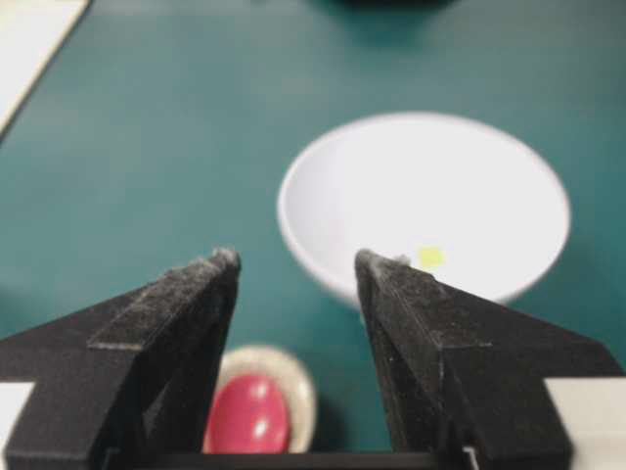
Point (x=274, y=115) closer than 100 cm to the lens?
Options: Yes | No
Yes

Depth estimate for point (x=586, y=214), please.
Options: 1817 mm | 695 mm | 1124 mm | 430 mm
430 mm

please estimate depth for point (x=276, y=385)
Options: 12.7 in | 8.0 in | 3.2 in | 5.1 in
12.7 in

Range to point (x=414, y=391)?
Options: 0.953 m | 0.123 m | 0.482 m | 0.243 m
0.123 m

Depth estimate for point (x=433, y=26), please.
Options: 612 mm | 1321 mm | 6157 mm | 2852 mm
612 mm

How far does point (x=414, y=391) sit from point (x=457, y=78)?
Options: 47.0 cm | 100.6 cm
47.0 cm

